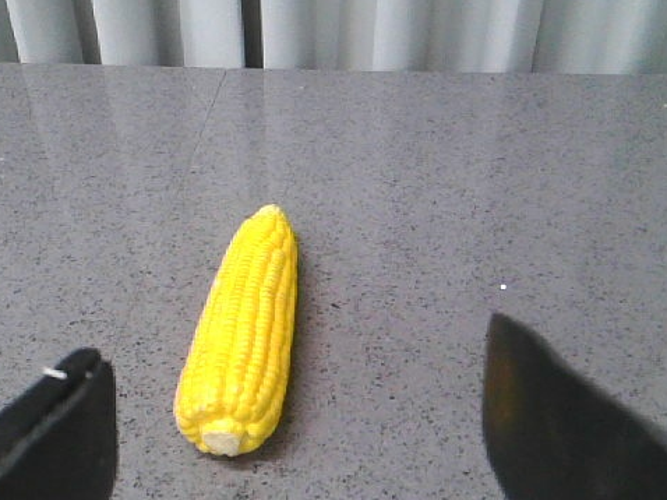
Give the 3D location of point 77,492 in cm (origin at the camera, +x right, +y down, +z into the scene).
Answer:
(-3.6, 3.4, 9.8)

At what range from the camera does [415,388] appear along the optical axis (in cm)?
37.2

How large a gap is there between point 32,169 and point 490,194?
1.171 feet

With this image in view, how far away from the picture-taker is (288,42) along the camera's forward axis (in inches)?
27.55

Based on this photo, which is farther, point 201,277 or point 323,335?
point 201,277

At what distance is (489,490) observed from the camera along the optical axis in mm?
327

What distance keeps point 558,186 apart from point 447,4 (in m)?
0.25

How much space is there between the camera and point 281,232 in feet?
1.35

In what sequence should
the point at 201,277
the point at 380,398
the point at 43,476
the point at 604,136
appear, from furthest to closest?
the point at 604,136 → the point at 201,277 → the point at 380,398 → the point at 43,476

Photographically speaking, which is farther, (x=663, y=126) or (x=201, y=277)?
(x=663, y=126)

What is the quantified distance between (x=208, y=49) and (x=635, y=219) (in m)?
0.44

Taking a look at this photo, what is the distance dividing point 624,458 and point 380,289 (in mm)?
353

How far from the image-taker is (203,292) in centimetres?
42.6

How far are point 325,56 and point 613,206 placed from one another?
0.34 meters

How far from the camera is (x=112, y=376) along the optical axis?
0.379ft

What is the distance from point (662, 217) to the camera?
0.50m

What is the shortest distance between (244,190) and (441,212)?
0.15m

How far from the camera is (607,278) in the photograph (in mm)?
447

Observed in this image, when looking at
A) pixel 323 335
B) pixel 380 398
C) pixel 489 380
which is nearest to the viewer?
pixel 489 380

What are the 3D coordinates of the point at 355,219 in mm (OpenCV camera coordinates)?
(15, -21, 491)

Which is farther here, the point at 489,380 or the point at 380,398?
the point at 380,398

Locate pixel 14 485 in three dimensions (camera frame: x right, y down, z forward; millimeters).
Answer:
(-36, 27, 79)

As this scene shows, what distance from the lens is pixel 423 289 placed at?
43.4 cm
